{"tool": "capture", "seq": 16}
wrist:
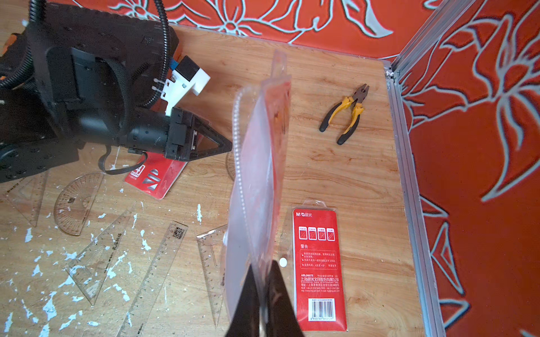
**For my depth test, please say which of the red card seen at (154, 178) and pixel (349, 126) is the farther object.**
Pixel (349, 126)

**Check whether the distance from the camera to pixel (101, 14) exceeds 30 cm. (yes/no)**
Yes

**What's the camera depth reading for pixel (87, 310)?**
26 cm

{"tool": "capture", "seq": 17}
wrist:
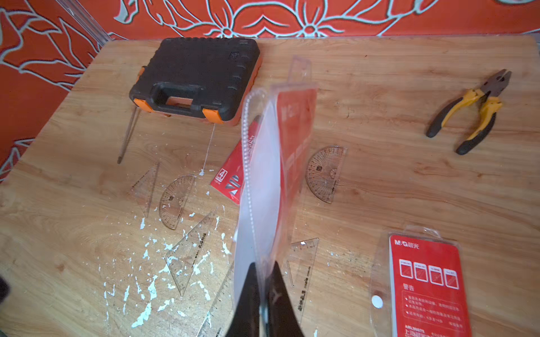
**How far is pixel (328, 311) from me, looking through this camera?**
25 cm

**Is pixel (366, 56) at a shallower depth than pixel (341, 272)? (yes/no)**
No

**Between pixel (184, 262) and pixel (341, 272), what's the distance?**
25 cm

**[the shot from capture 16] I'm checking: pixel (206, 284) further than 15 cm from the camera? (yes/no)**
Yes

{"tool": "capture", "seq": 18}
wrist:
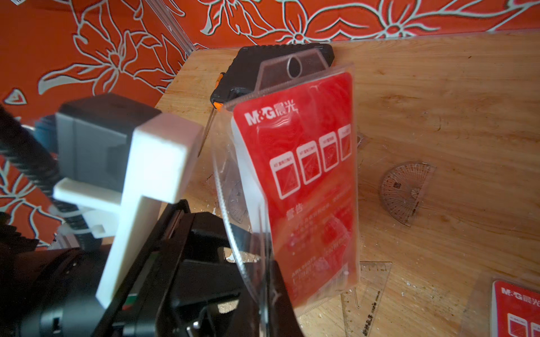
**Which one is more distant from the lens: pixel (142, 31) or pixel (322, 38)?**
Pixel (142, 31)

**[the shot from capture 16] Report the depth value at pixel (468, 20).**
35 cm

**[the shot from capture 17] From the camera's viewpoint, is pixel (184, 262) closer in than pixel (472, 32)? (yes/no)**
Yes

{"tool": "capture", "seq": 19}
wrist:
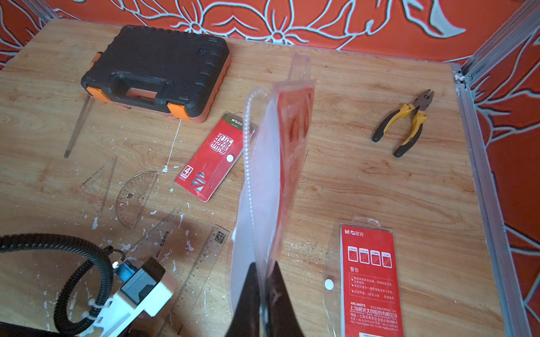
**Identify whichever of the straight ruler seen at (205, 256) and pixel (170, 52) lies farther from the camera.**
Pixel (170, 52)

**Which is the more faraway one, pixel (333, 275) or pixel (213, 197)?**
Pixel (213, 197)

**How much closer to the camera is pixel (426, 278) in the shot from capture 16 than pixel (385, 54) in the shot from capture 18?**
7 cm

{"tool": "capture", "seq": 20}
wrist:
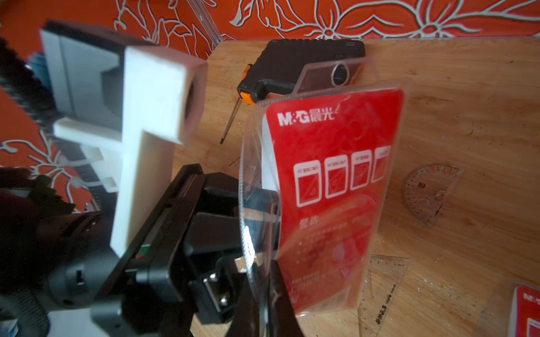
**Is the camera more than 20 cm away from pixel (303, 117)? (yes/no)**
No

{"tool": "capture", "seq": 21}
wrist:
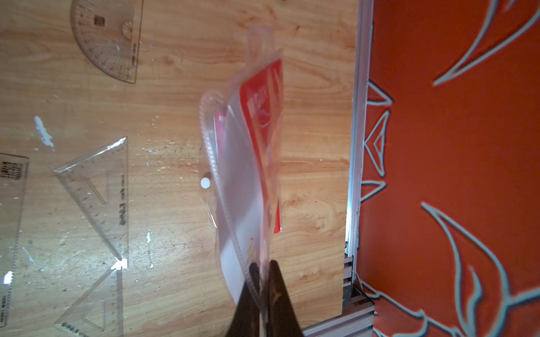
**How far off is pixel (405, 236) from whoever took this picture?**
30 cm

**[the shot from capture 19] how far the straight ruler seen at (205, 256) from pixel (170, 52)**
39 cm

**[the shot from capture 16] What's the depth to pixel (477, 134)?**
31 cm

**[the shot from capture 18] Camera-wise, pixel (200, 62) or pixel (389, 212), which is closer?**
Pixel (389, 212)

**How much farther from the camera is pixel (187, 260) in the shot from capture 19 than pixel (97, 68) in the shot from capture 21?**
11 cm

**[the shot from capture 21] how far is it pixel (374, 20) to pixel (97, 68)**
41 cm

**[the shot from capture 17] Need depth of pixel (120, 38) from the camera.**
66 cm

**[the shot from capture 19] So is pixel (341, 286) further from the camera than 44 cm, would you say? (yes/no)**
No

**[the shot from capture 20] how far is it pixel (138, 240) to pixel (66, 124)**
6 cm

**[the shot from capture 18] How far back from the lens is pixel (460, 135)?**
29 cm

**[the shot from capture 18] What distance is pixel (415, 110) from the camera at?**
33 cm

